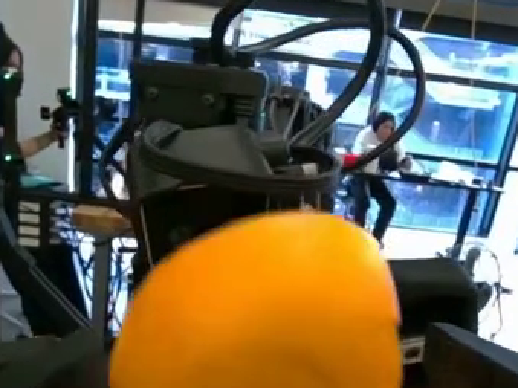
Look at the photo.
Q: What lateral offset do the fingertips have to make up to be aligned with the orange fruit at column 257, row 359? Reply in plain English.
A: 0.007 m to the left, approximately.
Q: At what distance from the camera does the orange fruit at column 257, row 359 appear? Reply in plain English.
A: Its depth is about 0.070 m.
